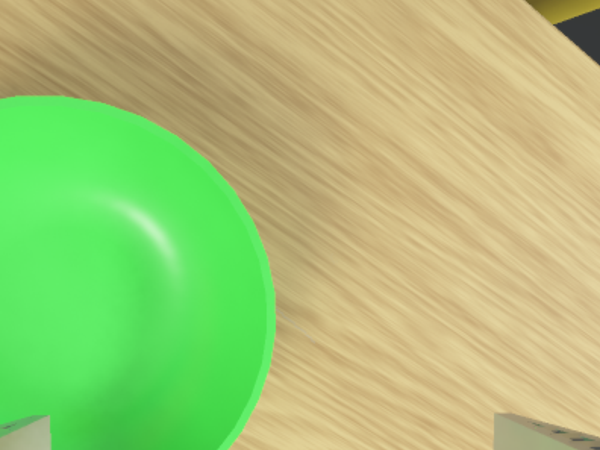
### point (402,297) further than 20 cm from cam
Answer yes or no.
Yes

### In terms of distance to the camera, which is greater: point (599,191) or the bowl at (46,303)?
Point (599,191)

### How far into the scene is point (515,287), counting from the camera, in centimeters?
Approximately 28.0 cm

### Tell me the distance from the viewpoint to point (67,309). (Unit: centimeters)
Approximately 23.1 cm

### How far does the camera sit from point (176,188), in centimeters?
Approximately 22.1 cm

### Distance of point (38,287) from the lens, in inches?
Approximately 9.0 in

